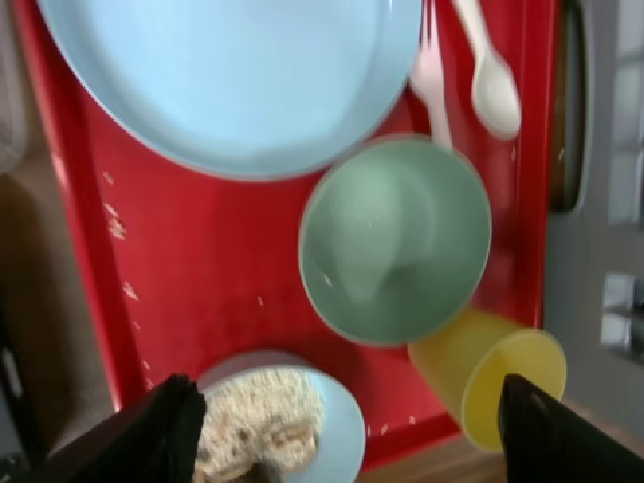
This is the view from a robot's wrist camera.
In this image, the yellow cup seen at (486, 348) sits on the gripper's right.
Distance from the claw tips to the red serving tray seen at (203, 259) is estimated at 7.1 inches.
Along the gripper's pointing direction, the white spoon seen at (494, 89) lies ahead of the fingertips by 9.1 inches.
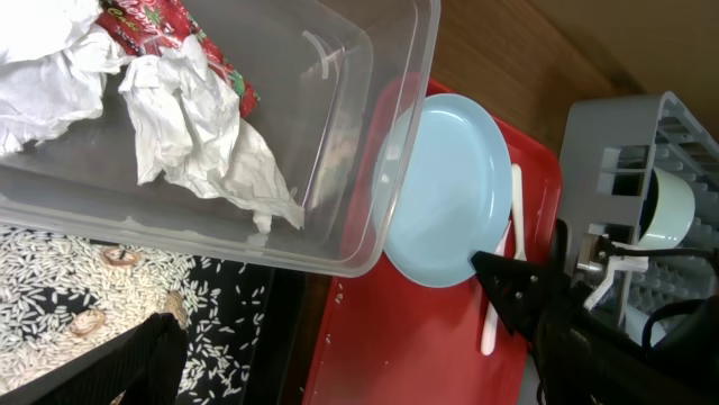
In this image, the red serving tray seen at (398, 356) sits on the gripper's right.
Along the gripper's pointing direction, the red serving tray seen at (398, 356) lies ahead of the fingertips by 7.3 inches.
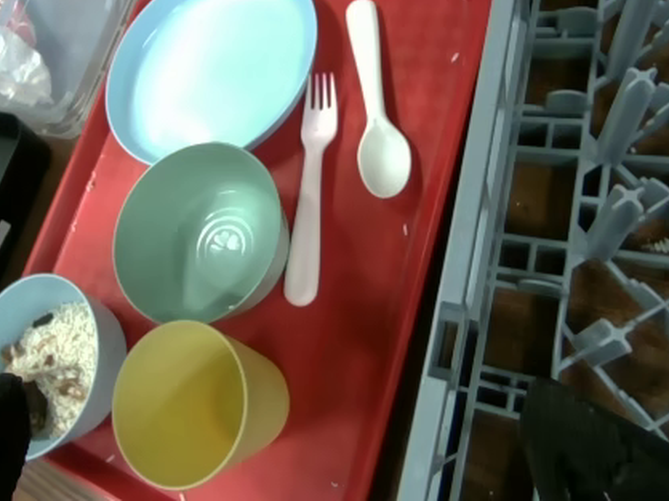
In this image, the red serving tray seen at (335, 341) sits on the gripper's right.
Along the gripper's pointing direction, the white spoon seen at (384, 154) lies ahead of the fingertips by 9.7 inches.
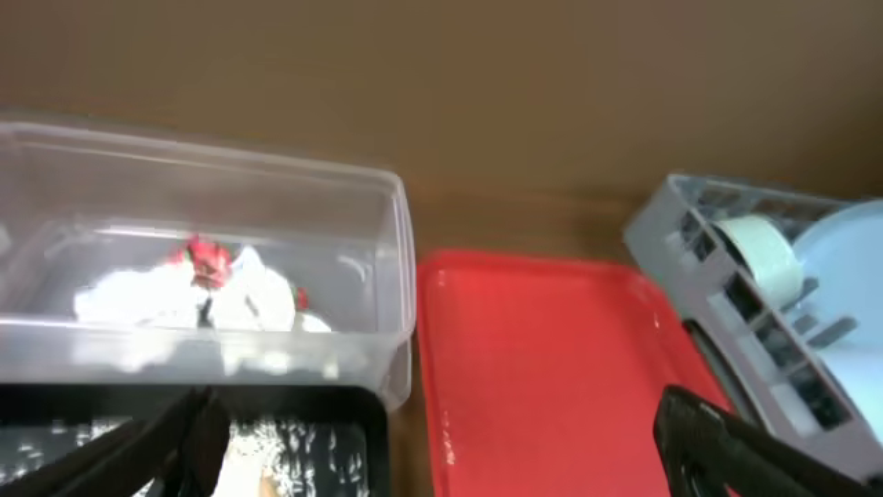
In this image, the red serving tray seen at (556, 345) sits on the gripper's right.
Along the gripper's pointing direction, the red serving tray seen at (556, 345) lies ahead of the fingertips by 11.3 inches.
